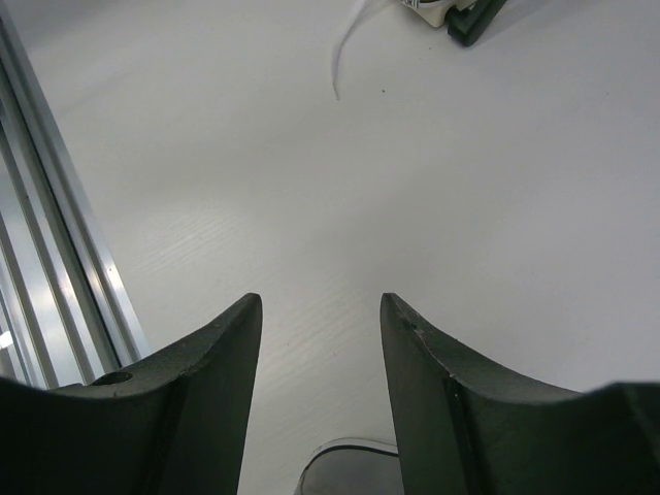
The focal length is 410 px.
Where does the rail seen at (53, 258) sit laterally compared with the fingertips?
A: 9.8 inches to the left
B: 9.8 inches to the right
A
Distance of the rail seen at (53, 258) from the lens?
A: 14.4 inches
B: 9.2 inches
A
